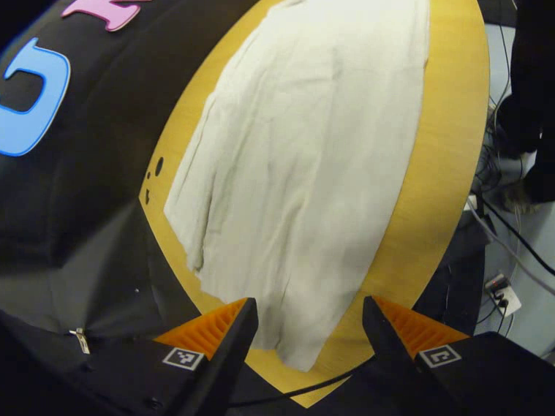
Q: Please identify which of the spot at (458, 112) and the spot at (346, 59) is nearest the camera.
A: spot at (458, 112)
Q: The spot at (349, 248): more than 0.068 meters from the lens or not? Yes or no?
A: yes
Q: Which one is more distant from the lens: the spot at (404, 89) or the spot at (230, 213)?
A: spot at (230, 213)
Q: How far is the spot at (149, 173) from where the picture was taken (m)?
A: 0.667
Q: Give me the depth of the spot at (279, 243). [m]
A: 0.215
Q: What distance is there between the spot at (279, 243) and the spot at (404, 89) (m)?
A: 0.196
